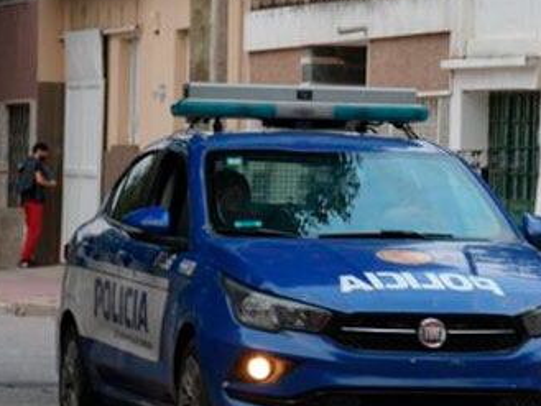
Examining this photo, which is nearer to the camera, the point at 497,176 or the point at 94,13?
the point at 497,176

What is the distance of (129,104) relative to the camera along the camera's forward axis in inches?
1875

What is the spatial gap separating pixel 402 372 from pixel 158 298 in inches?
68.0

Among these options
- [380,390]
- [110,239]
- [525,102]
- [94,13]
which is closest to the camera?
[380,390]

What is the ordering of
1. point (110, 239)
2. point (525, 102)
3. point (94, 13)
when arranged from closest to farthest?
point (110, 239) → point (525, 102) → point (94, 13)

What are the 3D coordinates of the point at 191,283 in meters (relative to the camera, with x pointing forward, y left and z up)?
(14.10, 0.37, -0.38)

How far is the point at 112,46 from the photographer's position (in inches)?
1914

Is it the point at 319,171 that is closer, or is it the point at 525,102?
the point at 319,171

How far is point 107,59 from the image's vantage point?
4867 cm

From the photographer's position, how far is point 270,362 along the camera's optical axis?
1338 cm

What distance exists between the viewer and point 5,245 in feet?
170

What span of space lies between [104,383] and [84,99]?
34.3 m

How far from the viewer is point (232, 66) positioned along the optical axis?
43.8 metres

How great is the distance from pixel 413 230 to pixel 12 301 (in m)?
22.2

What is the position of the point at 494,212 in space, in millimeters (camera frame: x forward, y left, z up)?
(14780, -1111, -49)

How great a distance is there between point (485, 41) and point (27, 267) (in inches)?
618

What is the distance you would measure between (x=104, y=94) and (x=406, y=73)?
12.1m

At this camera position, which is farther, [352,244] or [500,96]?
[500,96]

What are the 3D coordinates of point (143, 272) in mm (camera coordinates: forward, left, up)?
(14950, 633, -346)

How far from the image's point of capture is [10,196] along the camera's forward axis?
51841 millimetres

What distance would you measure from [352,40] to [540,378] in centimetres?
2541

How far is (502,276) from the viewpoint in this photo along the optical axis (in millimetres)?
13703

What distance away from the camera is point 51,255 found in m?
49.9
